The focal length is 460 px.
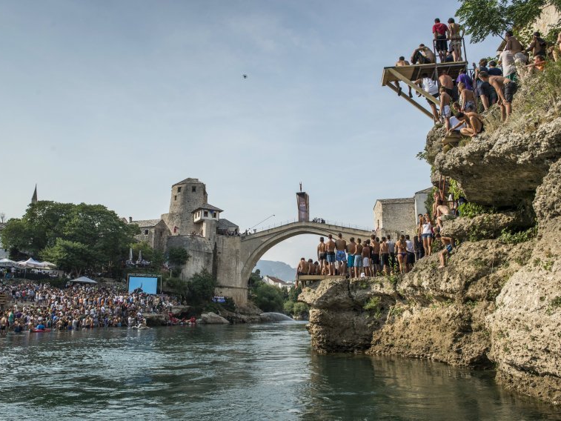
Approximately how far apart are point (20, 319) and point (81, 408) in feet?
67.8

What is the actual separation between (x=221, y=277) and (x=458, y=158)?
1906 inches

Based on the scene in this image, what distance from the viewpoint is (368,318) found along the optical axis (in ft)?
42.0

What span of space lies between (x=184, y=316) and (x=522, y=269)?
1511 inches

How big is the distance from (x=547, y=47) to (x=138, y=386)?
1151 centimetres

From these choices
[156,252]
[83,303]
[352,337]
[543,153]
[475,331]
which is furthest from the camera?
[156,252]

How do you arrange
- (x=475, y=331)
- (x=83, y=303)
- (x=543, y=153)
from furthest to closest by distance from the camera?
(x=83, y=303) > (x=475, y=331) > (x=543, y=153)

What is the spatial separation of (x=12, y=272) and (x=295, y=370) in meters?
37.9

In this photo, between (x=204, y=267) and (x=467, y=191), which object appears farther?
(x=204, y=267)

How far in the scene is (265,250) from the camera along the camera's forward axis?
57358 millimetres

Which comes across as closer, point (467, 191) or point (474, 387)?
point (474, 387)

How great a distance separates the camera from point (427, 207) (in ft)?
77.1

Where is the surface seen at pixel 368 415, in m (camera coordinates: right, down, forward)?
(1.17, 2.73, 6.18)

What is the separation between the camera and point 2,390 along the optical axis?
26.9 feet

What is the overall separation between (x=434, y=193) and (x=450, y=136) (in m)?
3.34

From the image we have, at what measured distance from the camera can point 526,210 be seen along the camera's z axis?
30.0 feet

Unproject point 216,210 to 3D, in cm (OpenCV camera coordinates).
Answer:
(-852, -5, 6104)

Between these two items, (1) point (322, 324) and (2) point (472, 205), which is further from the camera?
(1) point (322, 324)

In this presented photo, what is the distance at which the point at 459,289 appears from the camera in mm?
9547

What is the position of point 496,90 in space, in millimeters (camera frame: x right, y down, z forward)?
(4277, -2381, 9210)

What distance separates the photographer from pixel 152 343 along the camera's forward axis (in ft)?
61.9

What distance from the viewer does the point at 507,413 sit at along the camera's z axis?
5839 mm

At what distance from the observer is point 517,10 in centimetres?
1287
